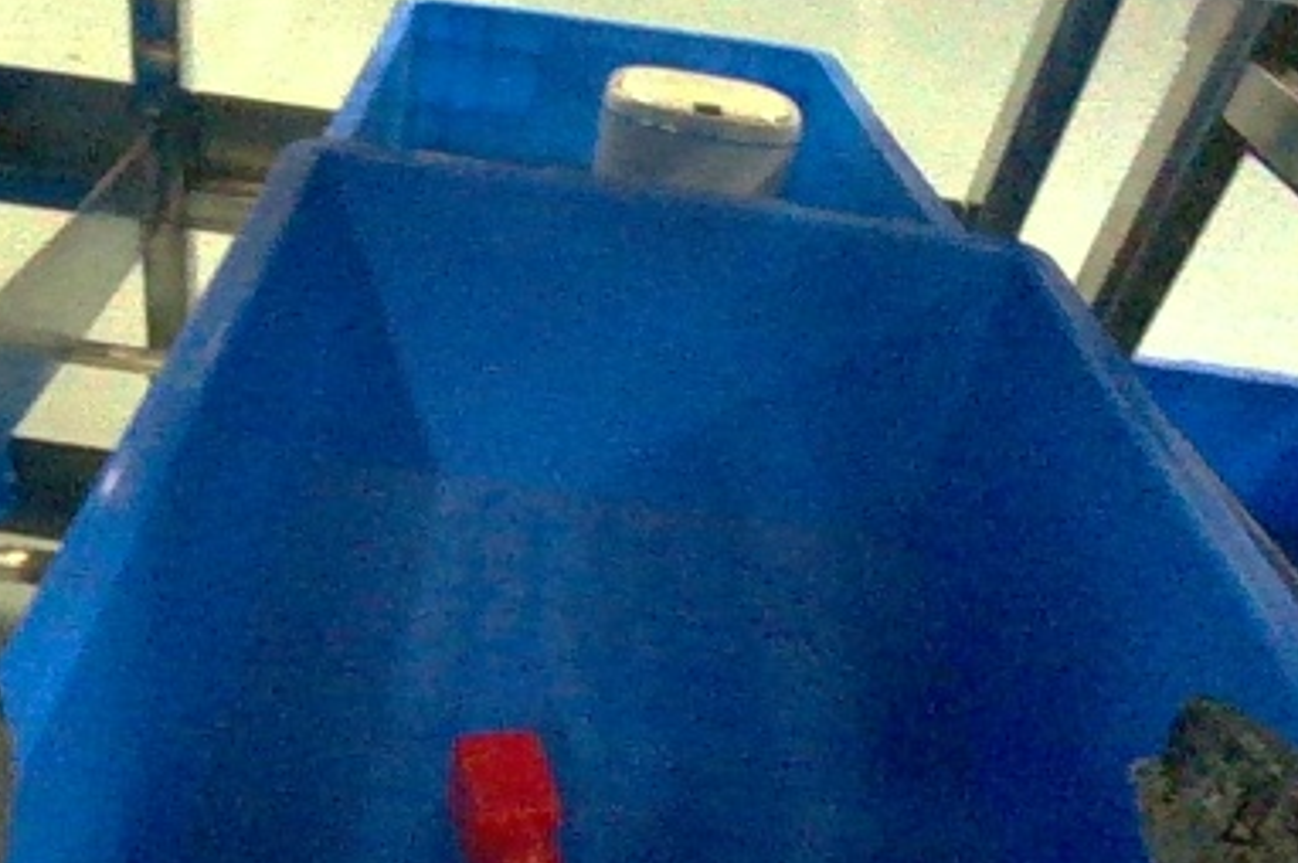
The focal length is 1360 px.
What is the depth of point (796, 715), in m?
0.588
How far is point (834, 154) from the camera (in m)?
0.872
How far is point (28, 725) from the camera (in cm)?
31.1
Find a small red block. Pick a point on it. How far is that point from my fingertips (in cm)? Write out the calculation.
Where the fingertips would meet: at (582, 721), depth ≈ 10.1 cm
Small red block: at (504, 813), depth ≈ 47.8 cm
Ahead = object depth - fingertip depth = 47.8 - 10.1 = 37.7 cm
Right of the fingertips ≈ 0.6 cm
Down from the fingertips ≈ 11.8 cm
Total distance = √(ahead² + right² + down²) = √(37.7² + 0.6² + 11.8²) = 39.5 cm
